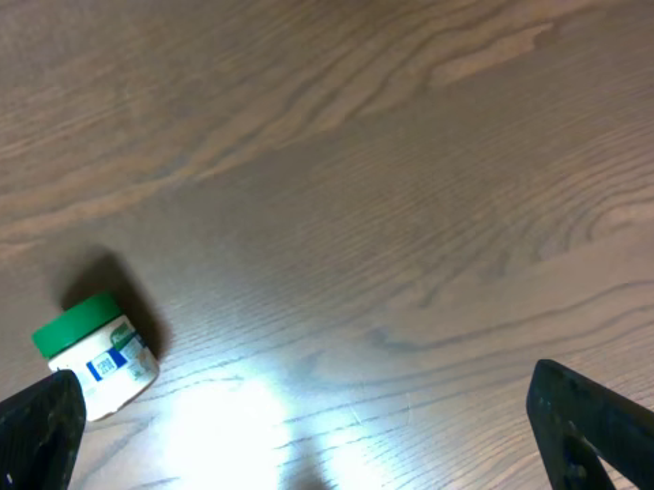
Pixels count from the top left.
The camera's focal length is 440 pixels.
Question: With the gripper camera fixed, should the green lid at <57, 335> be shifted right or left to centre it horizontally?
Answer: right

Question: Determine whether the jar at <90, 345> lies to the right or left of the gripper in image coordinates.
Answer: left

